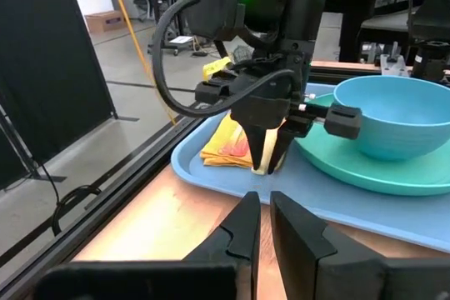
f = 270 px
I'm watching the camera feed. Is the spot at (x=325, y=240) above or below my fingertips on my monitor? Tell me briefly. The spot at (x=325, y=240) appears below the fingertips in the picture.
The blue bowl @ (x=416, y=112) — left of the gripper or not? no
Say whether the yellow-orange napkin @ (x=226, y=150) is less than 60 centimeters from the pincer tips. yes
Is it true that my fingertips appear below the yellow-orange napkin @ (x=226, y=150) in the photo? Yes.
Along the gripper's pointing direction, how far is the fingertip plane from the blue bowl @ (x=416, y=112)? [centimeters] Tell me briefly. 26.3 centimeters along the approach axis.
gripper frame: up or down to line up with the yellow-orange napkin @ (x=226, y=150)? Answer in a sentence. Shift down.
